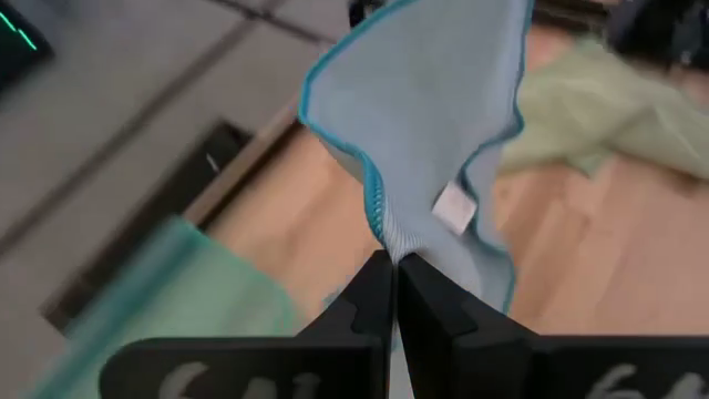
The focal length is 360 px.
**Question:** How far does the camera sit from point (216, 108)? Give it in cm.
**Answer:** 179.6

**Question:** How far does the camera sit from point (78, 229)? Give it in cm.
**Answer:** 156.0

**Question:** How far does the camera sit from point (655, 101)? Give it in cm.
**Answer:** 49.1

